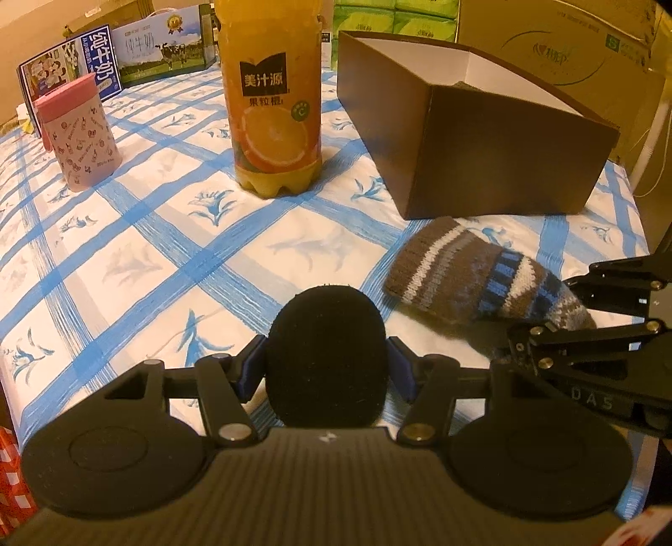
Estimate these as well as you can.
1. Between the surface at [455, 154] and the surface at [398, 59], what's the distance? I need it in cm.
34.5cm
2. which one is more distant the surface at [398, 59] or the surface at [255, 132]
the surface at [398, 59]
3. Could you figure out which of the surface at [361, 278] and the surface at [230, 216] is farther away?
the surface at [230, 216]
4. I need to know: is the surface at [309, 242] over 10cm from the camera? Yes or no?
yes
